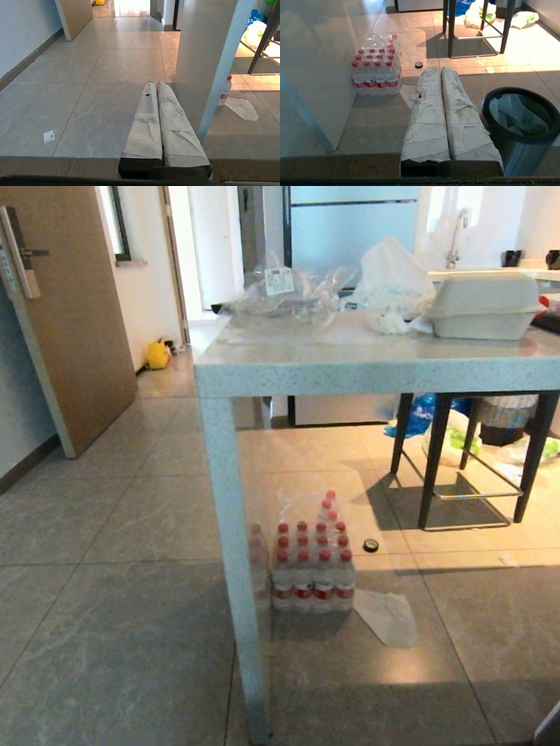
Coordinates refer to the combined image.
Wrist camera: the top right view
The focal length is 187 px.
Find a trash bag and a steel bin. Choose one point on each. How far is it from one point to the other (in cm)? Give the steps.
Trash bag: pixel (510, 117), depth ≈ 63.9 cm
Steel bin: pixel (522, 149), depth ≈ 47.7 cm
Gap across the image ≈ 7.0 cm
Depth gap = 63.9 - 47.7 = 16.2 cm
Total distance = √(gap across the image² + depth gap²) = √(7.0² + 16.2²) = 17.6 cm
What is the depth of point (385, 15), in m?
2.12
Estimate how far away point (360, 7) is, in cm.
238.5
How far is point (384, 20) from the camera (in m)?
2.00
